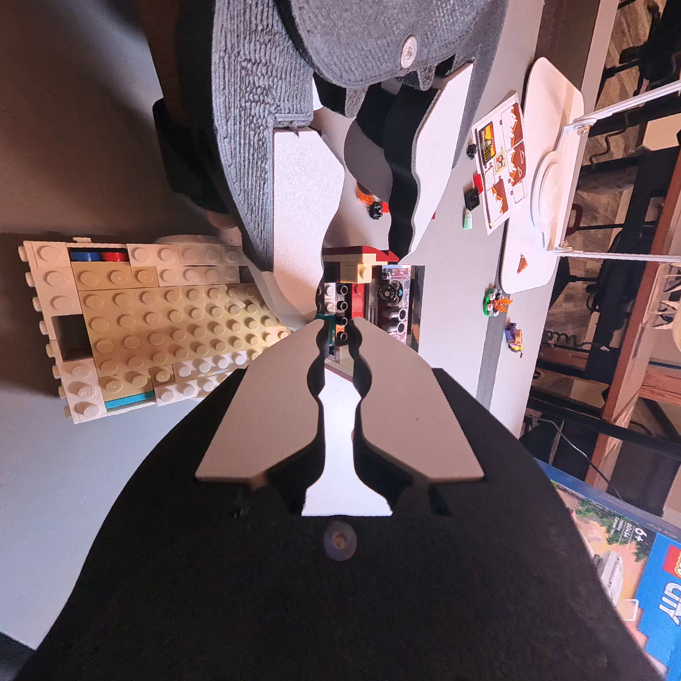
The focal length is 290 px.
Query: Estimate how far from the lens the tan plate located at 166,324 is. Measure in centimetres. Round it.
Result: The camera is 12 centimetres from the tan plate located at 166,324.
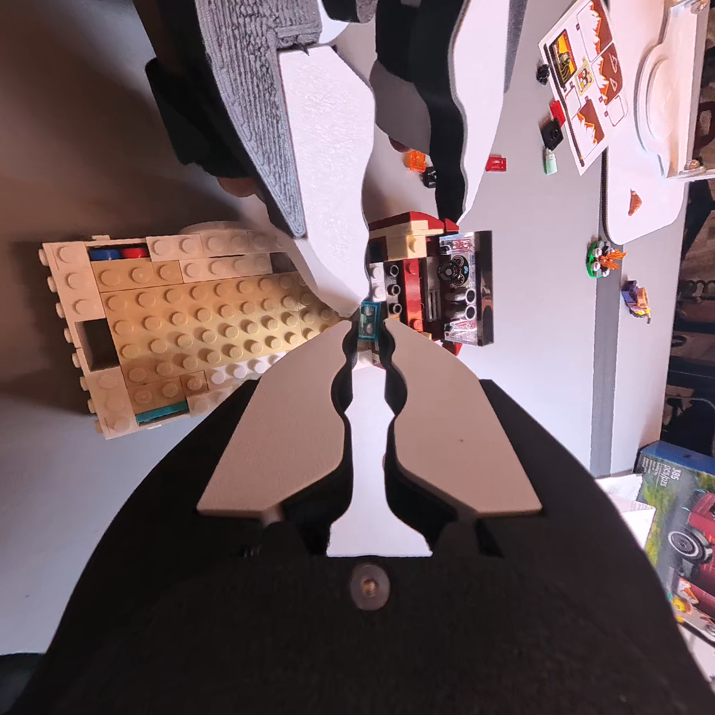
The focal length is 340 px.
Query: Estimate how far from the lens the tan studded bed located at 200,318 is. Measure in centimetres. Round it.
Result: The camera is 13 centimetres from the tan studded bed located at 200,318.
